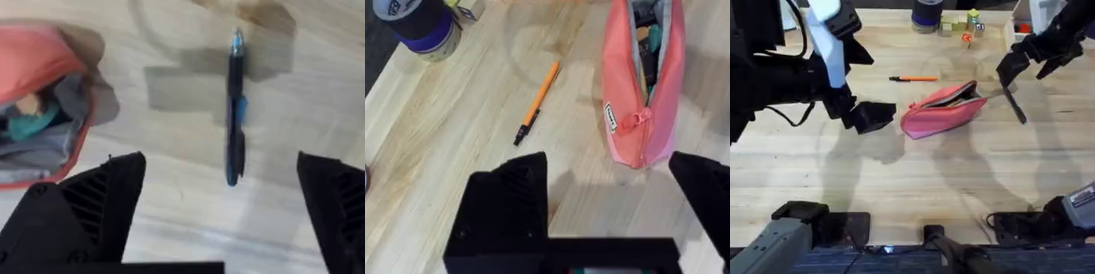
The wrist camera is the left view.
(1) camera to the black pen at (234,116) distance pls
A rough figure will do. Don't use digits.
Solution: twenty-seven centimetres
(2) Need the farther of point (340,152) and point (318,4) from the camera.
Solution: point (340,152)
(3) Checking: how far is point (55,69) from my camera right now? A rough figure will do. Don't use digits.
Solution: twenty-three centimetres
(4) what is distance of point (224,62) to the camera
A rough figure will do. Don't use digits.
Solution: twenty-six centimetres
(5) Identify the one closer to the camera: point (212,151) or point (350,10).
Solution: point (350,10)
